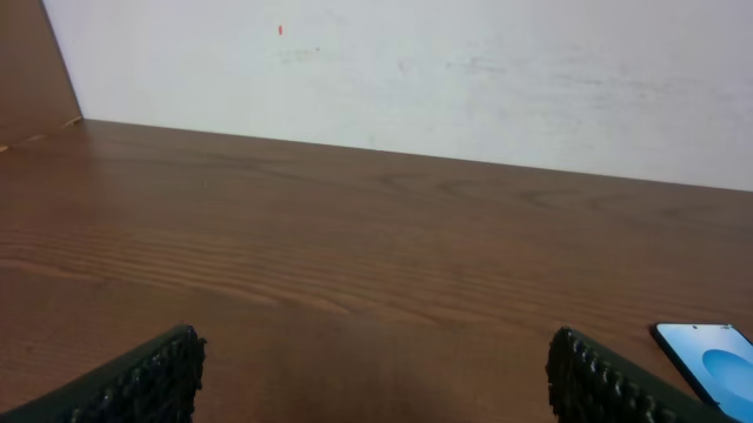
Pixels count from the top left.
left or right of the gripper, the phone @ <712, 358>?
My answer: right.

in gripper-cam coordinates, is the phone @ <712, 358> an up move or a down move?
Should be down.

